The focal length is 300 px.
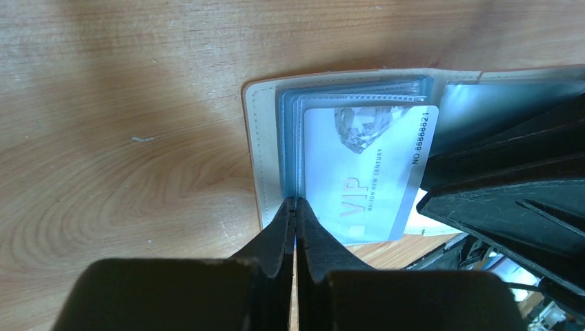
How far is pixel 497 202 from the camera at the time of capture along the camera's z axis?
11.7cm

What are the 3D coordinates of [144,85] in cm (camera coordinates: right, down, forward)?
(-5.0, -2.7, 9.7)

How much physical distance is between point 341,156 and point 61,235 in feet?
0.368

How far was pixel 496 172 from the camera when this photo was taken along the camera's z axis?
0.117 m

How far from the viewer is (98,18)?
0.083 m

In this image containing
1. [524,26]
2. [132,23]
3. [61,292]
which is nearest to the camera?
[132,23]

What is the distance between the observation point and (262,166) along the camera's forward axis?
0.454 ft

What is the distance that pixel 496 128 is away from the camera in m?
0.142

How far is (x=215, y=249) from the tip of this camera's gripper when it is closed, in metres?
0.047

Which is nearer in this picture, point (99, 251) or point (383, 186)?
point (99, 251)

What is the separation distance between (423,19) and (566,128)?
0.263 feet

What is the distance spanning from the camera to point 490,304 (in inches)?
1.19

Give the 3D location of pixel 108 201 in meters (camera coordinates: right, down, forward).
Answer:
(-0.070, 0.012, 0.109)

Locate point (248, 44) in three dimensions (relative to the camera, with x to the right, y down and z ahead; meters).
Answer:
(-0.018, -0.045, 0.109)

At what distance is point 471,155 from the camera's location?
12.9 cm

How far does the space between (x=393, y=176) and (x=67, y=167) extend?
12.8 centimetres

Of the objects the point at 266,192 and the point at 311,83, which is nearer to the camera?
the point at 311,83

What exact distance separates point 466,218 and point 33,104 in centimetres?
15.8

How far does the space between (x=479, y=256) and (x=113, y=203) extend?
1.372 ft

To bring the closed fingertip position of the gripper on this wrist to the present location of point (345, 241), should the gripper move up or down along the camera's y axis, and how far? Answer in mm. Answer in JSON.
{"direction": "down", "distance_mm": 23}

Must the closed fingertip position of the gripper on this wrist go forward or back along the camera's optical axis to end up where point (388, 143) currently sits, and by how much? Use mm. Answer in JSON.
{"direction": "back", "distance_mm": 20}

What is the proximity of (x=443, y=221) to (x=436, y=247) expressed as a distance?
8.87 inches

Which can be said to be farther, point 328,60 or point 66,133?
point 328,60

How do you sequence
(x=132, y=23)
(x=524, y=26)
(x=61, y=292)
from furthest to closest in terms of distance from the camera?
(x=524, y=26) > (x=61, y=292) > (x=132, y=23)

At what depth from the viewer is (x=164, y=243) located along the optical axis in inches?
5.19

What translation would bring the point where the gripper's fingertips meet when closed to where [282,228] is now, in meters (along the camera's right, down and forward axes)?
(-0.004, 0.003, -0.048)

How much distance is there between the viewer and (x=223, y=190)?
0.135 m
